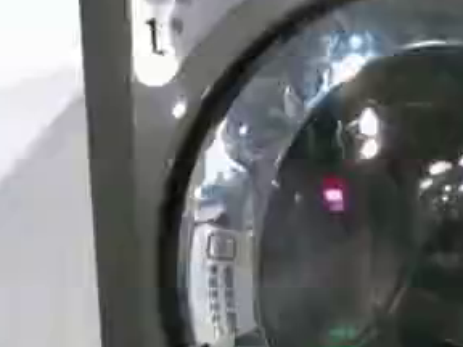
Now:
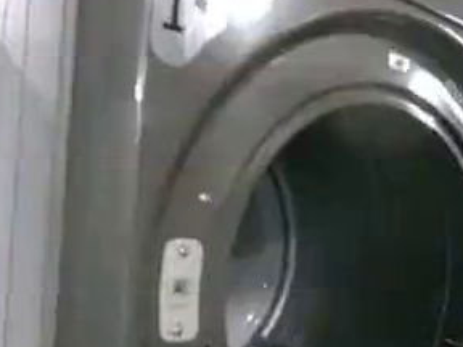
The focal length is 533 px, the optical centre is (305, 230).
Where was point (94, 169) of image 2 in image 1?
[108, 185]
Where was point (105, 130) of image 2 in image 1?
[112, 152]
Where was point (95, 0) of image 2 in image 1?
[90, 45]
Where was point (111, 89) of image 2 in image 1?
[111, 116]
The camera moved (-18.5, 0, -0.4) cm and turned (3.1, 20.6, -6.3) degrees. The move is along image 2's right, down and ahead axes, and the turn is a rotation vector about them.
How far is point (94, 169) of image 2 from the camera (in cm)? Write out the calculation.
In image 1: (108, 185)
Lens distortion: small
Corrected for the turn = (108, 185) rotated by (-3.1, -20.6, 6.3) degrees = (-147, 168)
Shift in x = -147 - 94 = -241 px
Pixels from centre = -147 - 305 = -452 px
Depth = (focal length * move right - pixels from centre * move ahead) / shift = (533 * (-18.5) - (-452) * (-0.4)) / (-241) = (-9860.5 - 180.8) / (-241) = -10041.3 / (-241) = 41.7 cm
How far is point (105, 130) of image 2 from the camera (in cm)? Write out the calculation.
In image 1: (112, 152)
Lens distortion: small
Corrected for the turn = (112, 152) rotated by (-3.1, -20.6, 6.3) degrees = (-135, 130)
Shift in x = -135 - 105 = -240 px
Pixels from centre = -135 - 305 = -440 px
Depth = (focal length * move right - pixels from centre * move ahead) / shift = (533 * (-18.5) - (-440) * (-0.4)) / (-240) = (-9860.5 - 176) / (-240) = -10036.5 / (-240) = 41.8 cm
